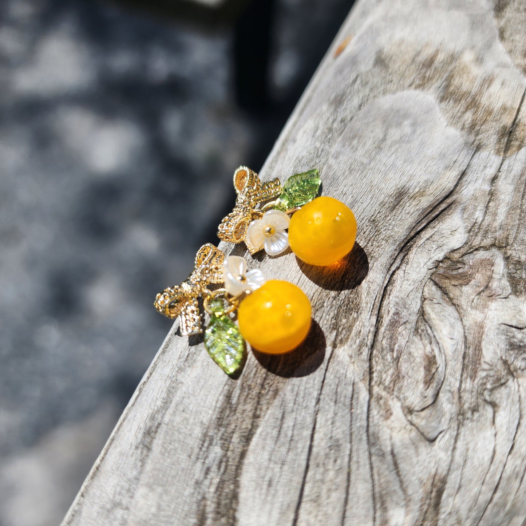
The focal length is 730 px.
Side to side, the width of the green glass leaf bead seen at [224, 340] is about 0.007 meters.
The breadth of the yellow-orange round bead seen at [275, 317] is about 0.013 meters.
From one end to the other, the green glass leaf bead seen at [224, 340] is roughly 0.013 meters.
